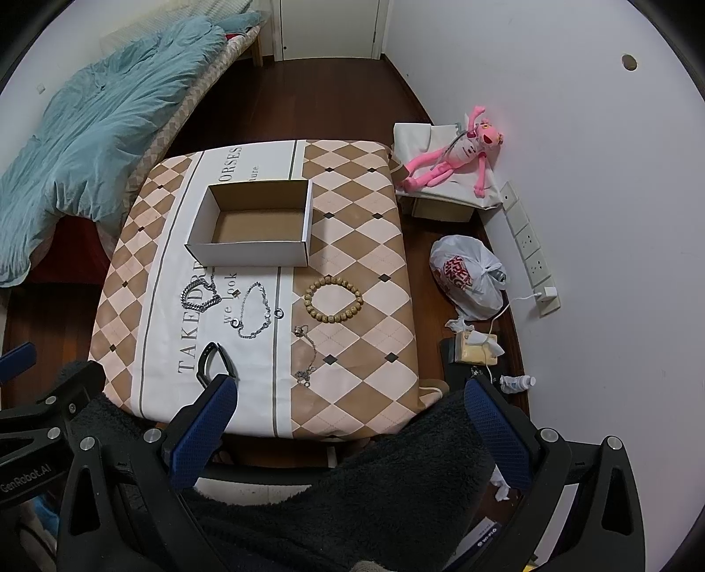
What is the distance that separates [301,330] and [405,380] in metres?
0.16

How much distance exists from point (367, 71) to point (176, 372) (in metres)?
2.31

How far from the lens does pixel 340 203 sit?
1.501 ft

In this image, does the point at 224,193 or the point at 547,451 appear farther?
the point at 224,193

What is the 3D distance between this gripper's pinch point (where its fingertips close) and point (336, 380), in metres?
0.23

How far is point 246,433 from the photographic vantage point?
319 mm

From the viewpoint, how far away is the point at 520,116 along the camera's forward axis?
1.861ft

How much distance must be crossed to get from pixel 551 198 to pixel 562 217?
0.07m

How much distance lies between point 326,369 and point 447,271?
1.798 ft

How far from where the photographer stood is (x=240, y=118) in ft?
4.05

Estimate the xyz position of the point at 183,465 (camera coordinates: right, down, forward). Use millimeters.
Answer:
(-50, 50, 58)

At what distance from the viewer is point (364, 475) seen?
28.7 centimetres

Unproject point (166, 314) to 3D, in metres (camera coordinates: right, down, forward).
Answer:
(-0.291, 0.024, 0.360)

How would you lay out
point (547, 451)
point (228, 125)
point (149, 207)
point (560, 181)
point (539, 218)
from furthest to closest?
point (228, 125) > point (539, 218) > point (560, 181) > point (149, 207) > point (547, 451)

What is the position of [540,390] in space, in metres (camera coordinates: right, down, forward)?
(0.576, 0.274, 0.640)

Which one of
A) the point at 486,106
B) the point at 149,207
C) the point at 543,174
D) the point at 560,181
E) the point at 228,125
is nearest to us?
the point at 149,207

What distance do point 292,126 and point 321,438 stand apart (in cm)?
144.1

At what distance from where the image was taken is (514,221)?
2.407 ft

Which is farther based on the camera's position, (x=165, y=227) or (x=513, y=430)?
(x=165, y=227)

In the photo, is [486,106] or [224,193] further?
[486,106]

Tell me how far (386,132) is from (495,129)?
2.314ft

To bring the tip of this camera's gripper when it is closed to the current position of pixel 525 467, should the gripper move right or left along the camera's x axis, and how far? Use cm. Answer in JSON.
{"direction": "right", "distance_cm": 5.0}

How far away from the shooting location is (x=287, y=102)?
131.3 cm

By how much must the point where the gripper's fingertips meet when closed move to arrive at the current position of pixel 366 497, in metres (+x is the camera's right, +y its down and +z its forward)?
(0.018, 0.196, 0.127)

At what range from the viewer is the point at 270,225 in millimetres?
429

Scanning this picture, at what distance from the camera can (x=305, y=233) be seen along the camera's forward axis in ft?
1.14

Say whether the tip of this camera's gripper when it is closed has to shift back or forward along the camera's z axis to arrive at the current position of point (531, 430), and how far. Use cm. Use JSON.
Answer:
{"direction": "back", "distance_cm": 6.4}
